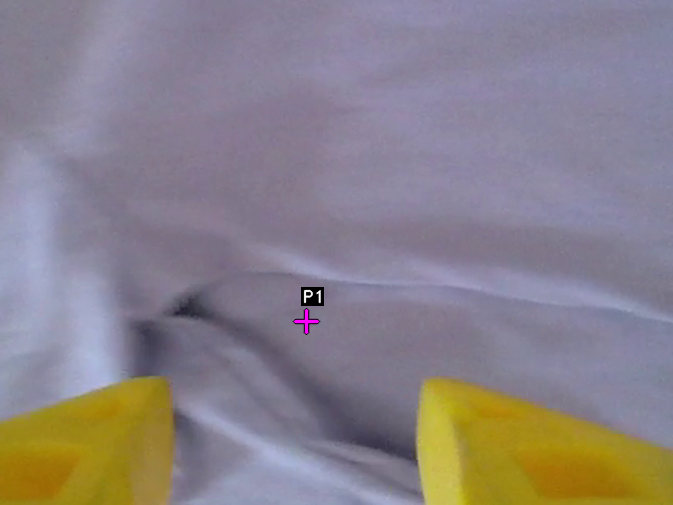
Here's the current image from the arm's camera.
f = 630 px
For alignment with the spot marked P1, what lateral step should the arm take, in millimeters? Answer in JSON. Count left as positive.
{"left_mm": -3}
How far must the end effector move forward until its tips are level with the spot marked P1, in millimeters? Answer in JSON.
{"result_mm": 88}
